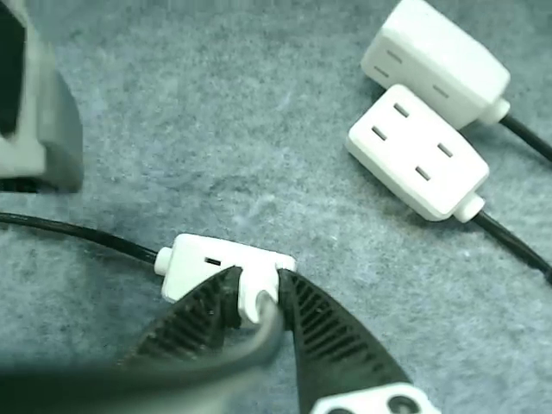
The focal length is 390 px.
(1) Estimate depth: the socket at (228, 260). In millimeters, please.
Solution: 142 millimeters
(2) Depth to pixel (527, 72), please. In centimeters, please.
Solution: 16.4 centimeters
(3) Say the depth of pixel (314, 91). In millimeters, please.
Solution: 175 millimeters
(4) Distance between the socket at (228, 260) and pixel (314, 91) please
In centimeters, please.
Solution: 8.6 centimeters
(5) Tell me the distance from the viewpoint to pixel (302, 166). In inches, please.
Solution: 6.8 inches
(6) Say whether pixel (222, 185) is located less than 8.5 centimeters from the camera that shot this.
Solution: No
